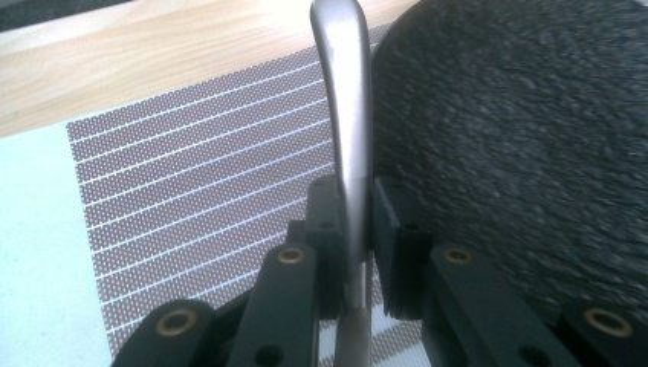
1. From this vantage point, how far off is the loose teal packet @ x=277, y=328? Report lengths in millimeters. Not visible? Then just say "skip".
skip
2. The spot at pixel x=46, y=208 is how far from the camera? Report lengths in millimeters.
168
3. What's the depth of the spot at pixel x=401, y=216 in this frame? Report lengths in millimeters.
80
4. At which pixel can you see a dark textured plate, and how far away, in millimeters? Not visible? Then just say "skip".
x=518, y=138, 174 mm
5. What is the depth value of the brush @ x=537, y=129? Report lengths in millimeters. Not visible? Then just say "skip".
skip
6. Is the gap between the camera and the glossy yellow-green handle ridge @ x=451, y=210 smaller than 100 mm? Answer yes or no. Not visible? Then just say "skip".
skip
